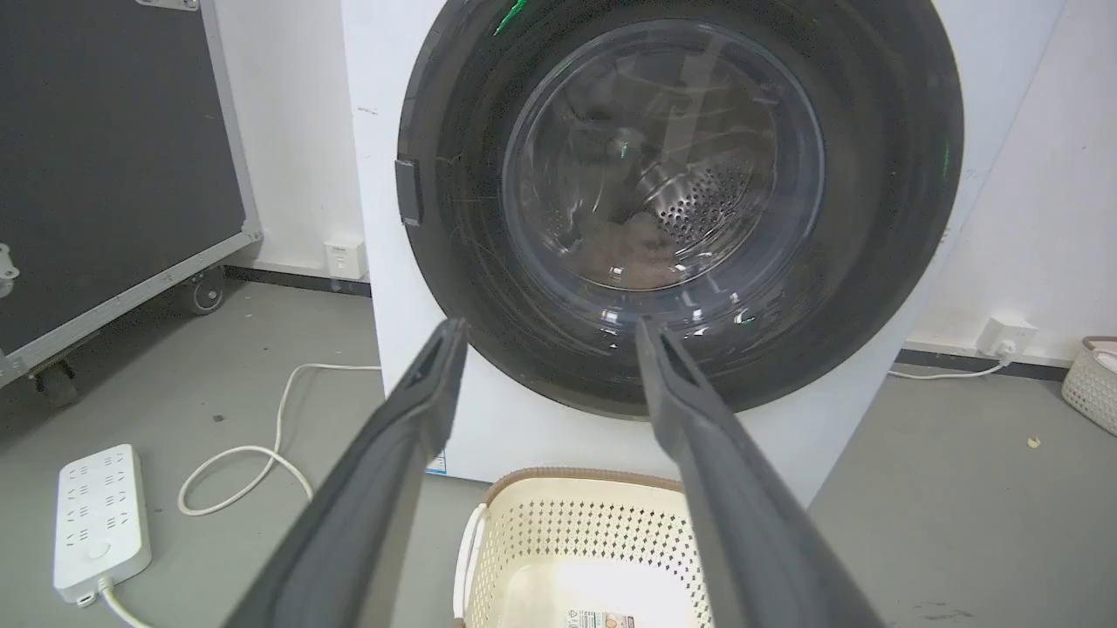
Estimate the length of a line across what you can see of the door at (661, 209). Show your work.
Real size ~ 46.7 cm
Opposite edges: (419, 209), (949, 209)
Size in the image = 949 - 419 = 530 px
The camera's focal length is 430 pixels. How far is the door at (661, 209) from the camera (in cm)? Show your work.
Depth = focal length * real size / size in the image = 430 * 46.7 / 530 = 37.9 cm
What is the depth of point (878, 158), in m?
0.348
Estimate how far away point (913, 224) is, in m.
0.355
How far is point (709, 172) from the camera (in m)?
0.436
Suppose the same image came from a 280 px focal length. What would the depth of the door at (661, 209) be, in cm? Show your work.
Depth = focal length * real size / size in the image = 280 * 46.7 / 530 = 24.7 cm
